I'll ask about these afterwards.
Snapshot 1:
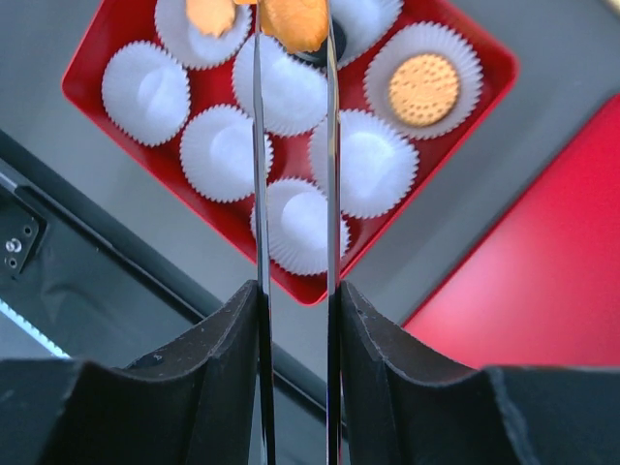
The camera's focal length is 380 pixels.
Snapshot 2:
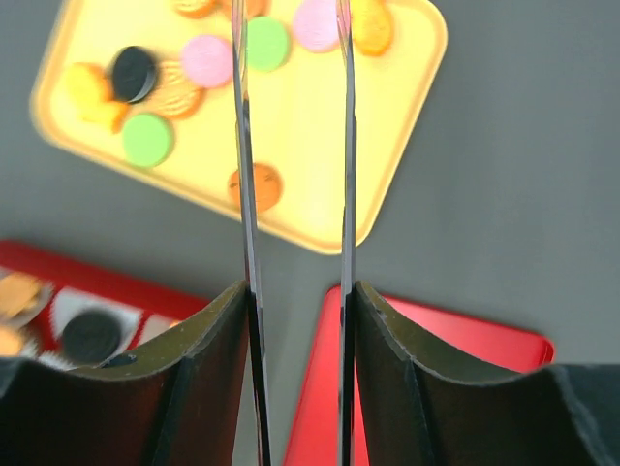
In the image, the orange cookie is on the left.
